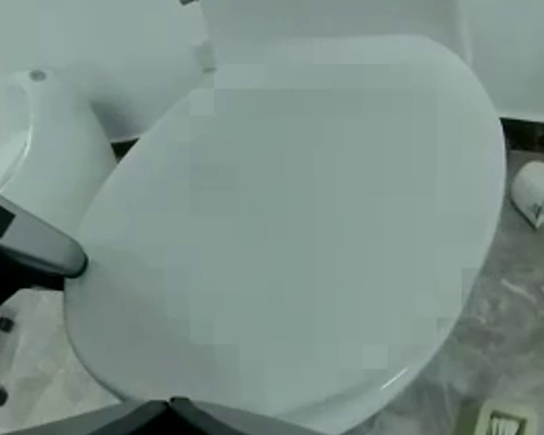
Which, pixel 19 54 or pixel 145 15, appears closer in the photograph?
pixel 145 15

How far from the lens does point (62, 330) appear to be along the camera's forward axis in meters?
0.786

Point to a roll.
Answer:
(532, 194)

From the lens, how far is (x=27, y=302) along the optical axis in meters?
0.907

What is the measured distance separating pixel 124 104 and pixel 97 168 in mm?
331

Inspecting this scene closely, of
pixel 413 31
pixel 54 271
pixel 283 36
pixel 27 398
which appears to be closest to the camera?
pixel 54 271

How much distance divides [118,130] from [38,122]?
52.7 centimetres

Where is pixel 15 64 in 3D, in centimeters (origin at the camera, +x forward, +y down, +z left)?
(104.1, -75.0, 109.9)

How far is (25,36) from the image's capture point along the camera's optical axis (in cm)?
91.2

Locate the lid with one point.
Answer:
(303, 233)

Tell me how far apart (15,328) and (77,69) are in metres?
1.057

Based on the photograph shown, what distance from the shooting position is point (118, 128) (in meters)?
1.256

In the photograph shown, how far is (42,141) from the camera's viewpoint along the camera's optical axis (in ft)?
2.492

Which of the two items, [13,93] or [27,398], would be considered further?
[13,93]

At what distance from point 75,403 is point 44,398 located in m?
0.135

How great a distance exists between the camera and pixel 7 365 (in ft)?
2.403

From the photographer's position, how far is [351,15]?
422 mm

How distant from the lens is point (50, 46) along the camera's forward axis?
94.2cm

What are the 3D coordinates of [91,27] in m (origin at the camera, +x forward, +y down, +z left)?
(0.860, -0.668, 0.558)
